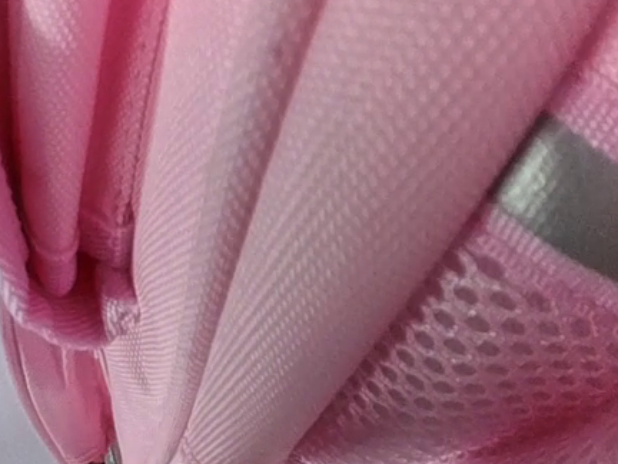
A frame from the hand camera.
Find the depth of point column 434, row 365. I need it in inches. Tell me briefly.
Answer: The z-distance from the camera to point column 434, row 365 is 2.7in.
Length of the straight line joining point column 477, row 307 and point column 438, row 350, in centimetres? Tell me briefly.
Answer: The Euclidean distance from point column 477, row 307 to point column 438, row 350 measures 0.9cm.
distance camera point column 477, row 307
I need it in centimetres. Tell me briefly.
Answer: Point column 477, row 307 has a depth from the camera of 6.2cm.
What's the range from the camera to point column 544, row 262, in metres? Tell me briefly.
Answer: From where the picture was taken, point column 544, row 262 is about 0.058m away.
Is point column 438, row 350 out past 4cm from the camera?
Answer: Yes
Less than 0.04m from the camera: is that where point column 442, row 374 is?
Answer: No
